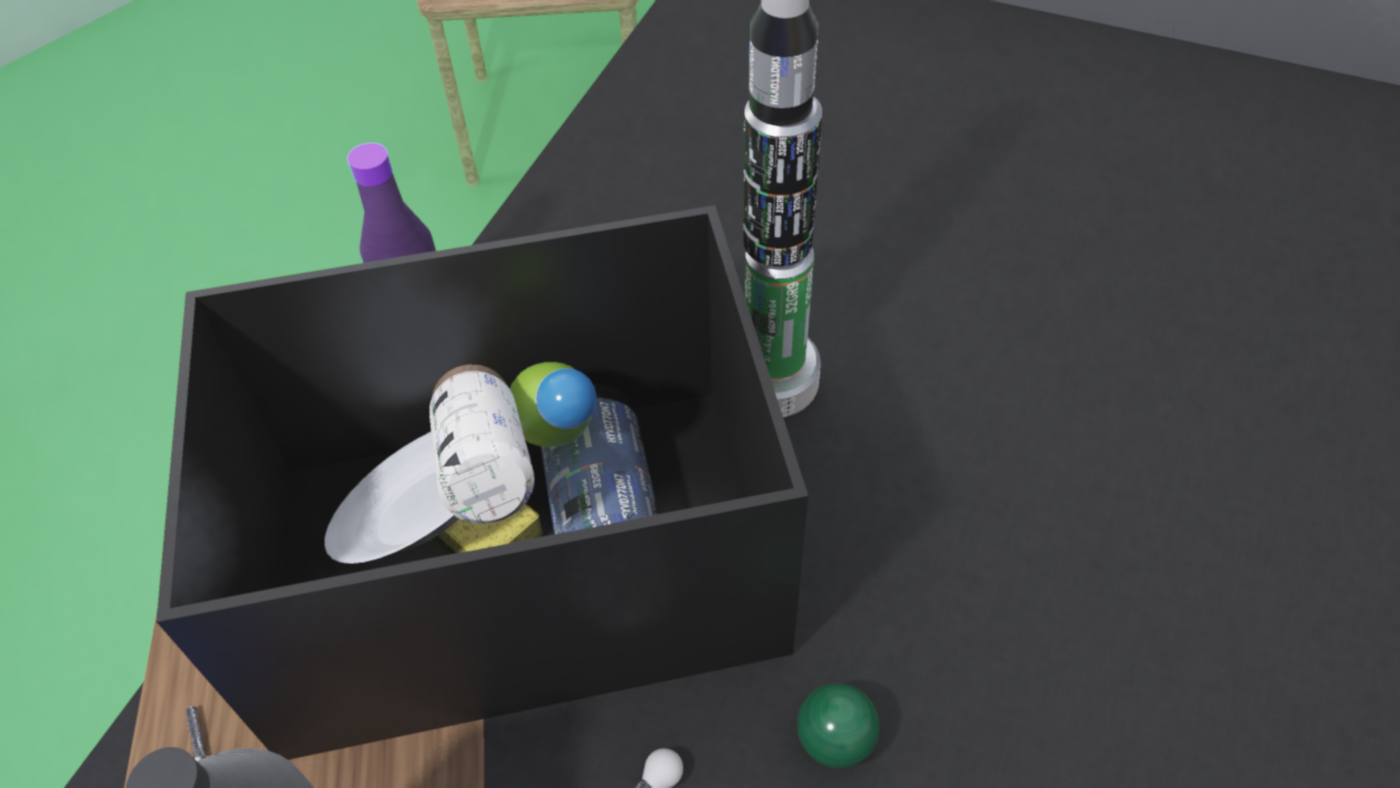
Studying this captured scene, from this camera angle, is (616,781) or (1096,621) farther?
(1096,621)

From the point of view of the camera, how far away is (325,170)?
103.99 inches

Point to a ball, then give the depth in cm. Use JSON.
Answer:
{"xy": [838, 725], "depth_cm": 77.0}

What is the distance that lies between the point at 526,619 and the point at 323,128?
90.08 inches

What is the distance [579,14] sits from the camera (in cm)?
299.6

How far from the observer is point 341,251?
2478 millimetres

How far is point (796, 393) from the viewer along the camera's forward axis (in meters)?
0.97

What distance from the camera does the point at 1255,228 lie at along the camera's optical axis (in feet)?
3.69

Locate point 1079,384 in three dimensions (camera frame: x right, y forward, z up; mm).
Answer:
(336, 1012, 8)

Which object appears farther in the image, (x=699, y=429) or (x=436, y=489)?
(x=699, y=429)

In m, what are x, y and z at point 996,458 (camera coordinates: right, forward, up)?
(0.250, 0.966, -0.054)

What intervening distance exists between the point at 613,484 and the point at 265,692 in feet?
0.91

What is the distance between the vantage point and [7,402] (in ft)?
7.36

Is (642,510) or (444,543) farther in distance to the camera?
(444,543)

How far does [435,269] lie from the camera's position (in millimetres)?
826

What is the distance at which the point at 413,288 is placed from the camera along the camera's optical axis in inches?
32.89

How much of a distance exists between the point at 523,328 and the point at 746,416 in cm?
19.5

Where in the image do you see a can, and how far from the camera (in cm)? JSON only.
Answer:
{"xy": [780, 188], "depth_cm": 80.6}

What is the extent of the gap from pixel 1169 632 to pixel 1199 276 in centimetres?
38.7
